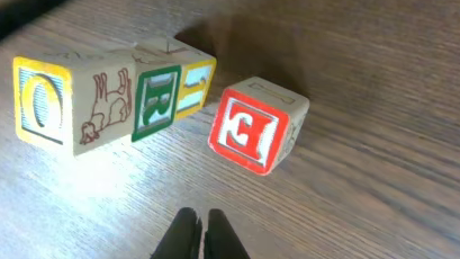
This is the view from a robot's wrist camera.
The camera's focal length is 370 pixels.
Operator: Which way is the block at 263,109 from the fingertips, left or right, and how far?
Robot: 0.025 m to the right.
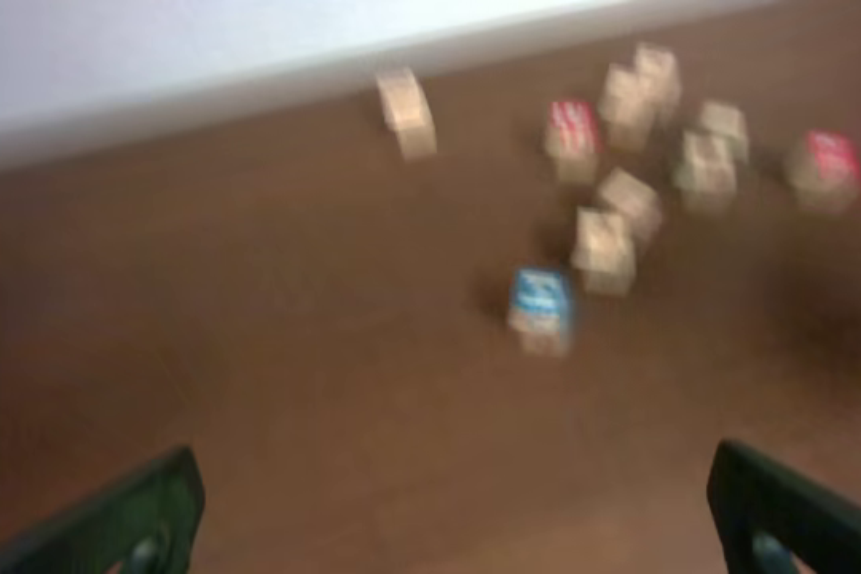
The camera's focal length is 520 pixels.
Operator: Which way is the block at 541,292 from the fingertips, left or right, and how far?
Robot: 0.053 m to the right.
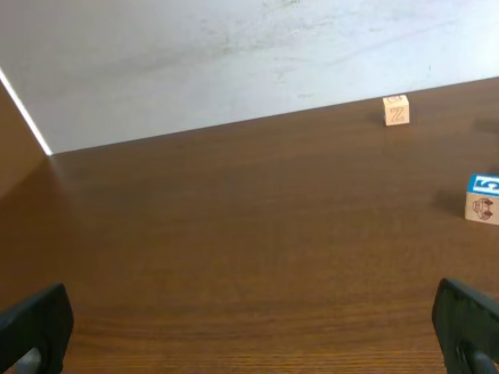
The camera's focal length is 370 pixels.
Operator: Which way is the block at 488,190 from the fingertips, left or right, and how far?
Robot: 0.193 m to the right.
